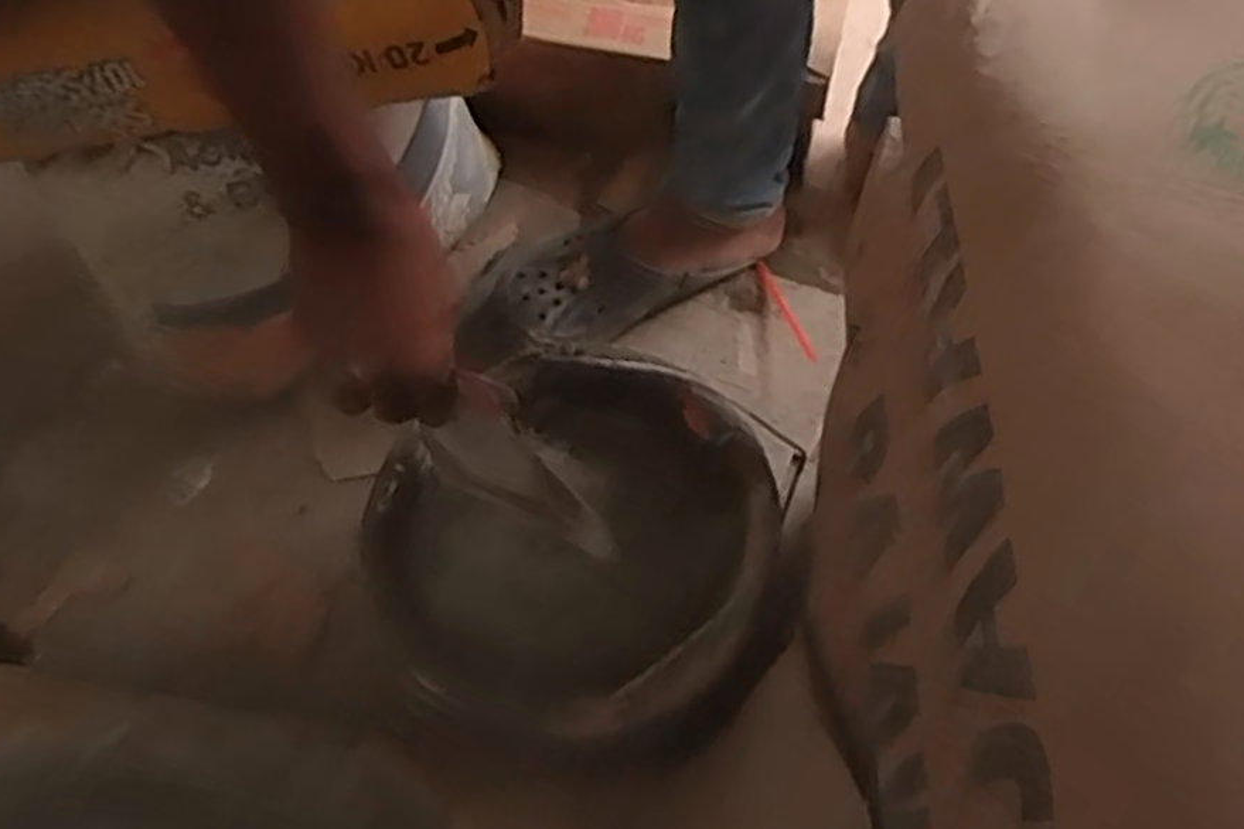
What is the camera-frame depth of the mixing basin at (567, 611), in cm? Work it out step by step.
Edge pixels: (360, 551), (779, 554)
Physical size parallel to the image plane ≈ 27.6 cm
Apparent size = √((779 - 360)² + (554 - 551)²) = 419 px
Focal length ≈ 960 px
Distance from the camera = focal length × physical size / apparent size = 960 × 27.6 / 419 = 63.2 cm
